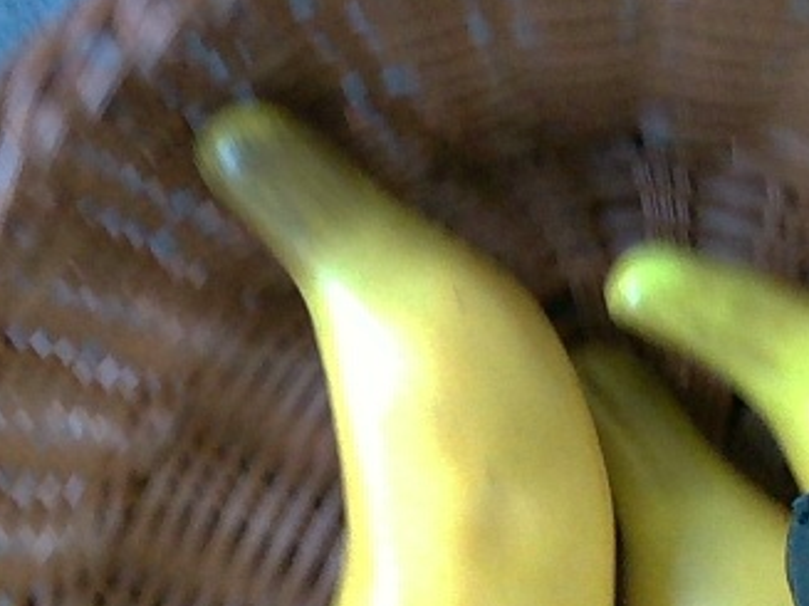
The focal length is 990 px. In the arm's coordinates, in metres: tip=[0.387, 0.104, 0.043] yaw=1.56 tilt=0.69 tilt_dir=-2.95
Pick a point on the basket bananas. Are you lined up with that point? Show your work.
Basket bananas: at (461, 560)
Going straight down, the gripper lands at: (396, 502)
Offset right in the image ≈ 0.009 m
Offset up in the image ≈ -0.007 m
Image right, in the arm's axes = (cos(yaw), sin(yaw)) = (cos(1.56), sin(1.56)) = (0.011, 1.000)
Image up, in the arm's axes = (-sin(yaw), cos(yaw)) = (-1.000, 0.011)
Move = offset right × image right + offset up × image up = 0.009 × (0.011, 1.000) + (-0.007) × (-1.000, 0.011) = (0.007, 0.009) m
Goal = tip + move = (0.387, 0.104) + (0.007, 0.009) = (0.394, 0.113) m
Distance to move = √(0.007² + 0.009²) = 0.011 m
Lined up (within 0.02 m)? 0.011 < 0.02, so yes
